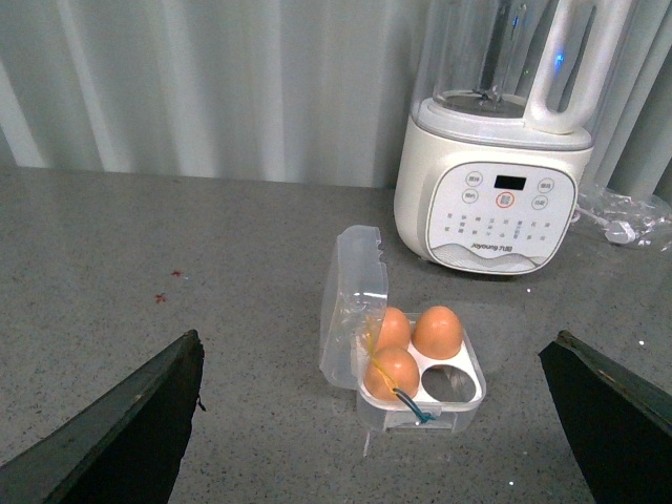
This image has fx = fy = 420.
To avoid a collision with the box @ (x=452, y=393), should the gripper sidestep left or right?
left
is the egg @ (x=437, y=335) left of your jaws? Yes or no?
No
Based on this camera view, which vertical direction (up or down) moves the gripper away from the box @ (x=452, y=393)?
up
